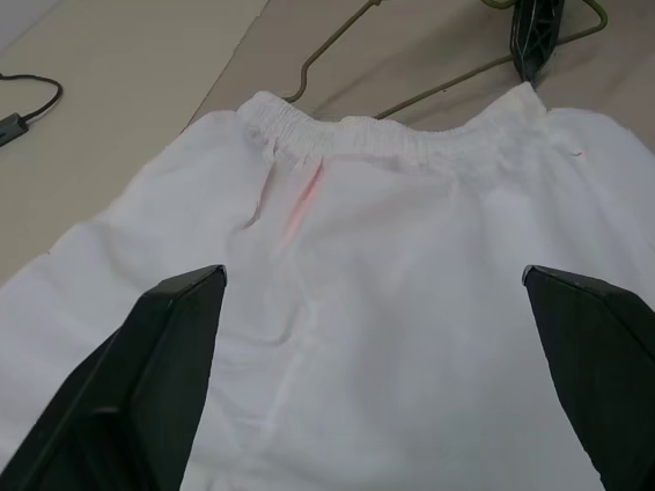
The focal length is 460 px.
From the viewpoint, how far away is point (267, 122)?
1.173 ft

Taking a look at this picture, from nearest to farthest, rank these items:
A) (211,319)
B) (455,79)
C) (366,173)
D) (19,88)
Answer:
(211,319) < (366,173) < (455,79) < (19,88)

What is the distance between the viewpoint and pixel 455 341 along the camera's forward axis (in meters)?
0.23

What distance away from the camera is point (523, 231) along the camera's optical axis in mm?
263

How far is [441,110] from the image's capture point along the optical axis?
0.35 metres

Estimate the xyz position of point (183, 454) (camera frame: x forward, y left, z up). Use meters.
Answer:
(0.077, 0.025, -0.036)

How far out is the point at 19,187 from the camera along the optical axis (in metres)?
0.43

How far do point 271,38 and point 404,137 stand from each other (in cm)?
25.3

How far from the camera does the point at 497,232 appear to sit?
264mm

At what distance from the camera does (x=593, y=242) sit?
0.815 feet

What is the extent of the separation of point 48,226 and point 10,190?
87mm

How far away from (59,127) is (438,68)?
383 millimetres

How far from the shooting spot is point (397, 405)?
218mm

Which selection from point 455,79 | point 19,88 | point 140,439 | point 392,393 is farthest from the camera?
point 19,88

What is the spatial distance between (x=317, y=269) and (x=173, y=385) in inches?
7.15

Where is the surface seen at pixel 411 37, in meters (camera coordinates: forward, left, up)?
(0.424, -0.077, 0.192)

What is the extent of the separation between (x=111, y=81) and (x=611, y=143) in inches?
19.45

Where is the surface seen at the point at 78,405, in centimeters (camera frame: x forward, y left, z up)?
(6.0, 3.3, -2.1)

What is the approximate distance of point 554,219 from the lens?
0.26m

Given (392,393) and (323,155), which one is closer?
(392,393)

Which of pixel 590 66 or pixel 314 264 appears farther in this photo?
pixel 590 66

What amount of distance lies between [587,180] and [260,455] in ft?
0.77

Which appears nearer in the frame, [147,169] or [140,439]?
[140,439]
